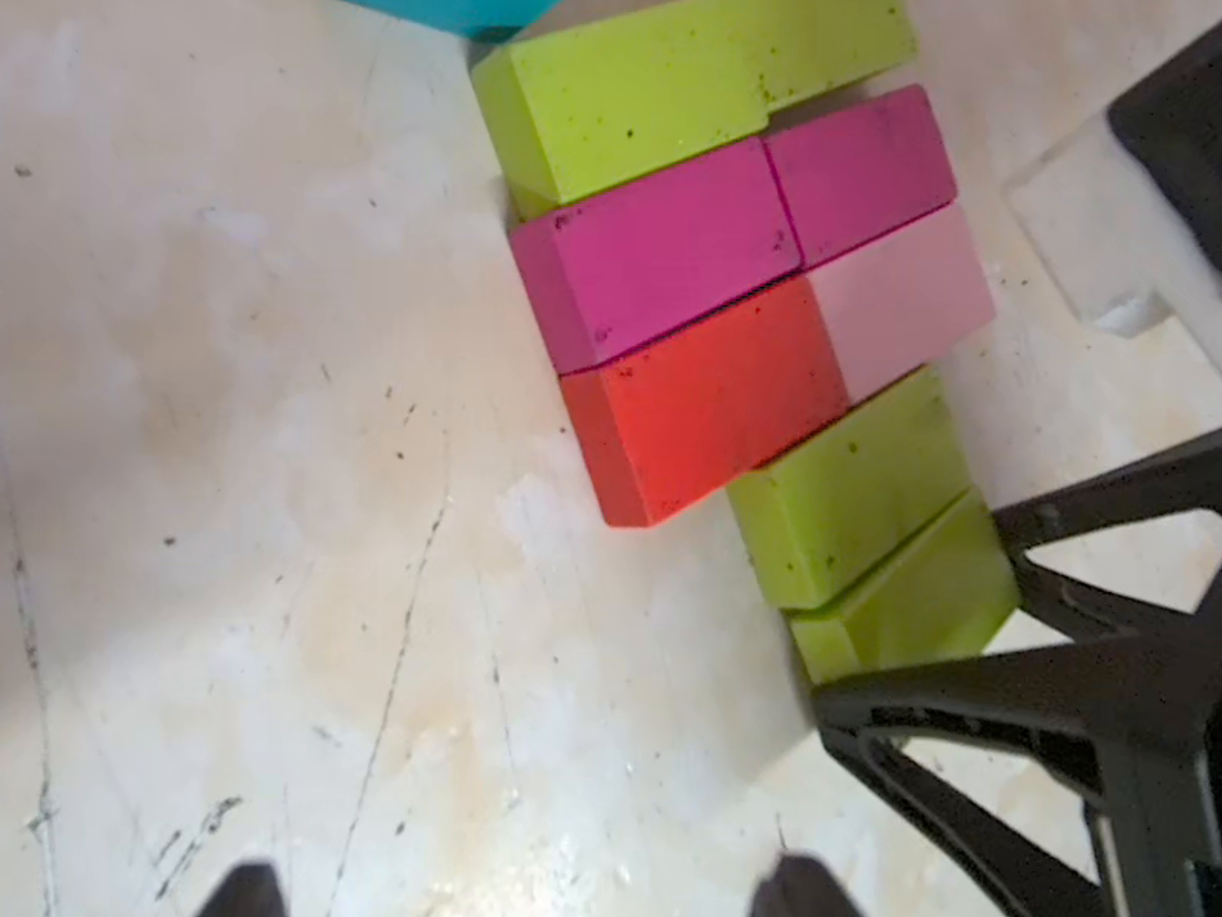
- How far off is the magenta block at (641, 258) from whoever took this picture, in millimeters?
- 200 millimeters.
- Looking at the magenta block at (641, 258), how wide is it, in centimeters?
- 2.8 centimeters.
